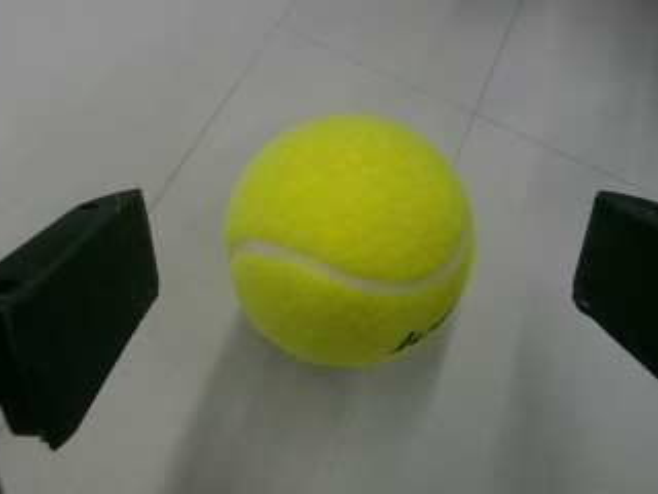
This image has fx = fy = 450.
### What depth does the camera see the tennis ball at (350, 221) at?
9.2 cm

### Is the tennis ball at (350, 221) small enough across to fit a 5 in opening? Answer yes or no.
yes

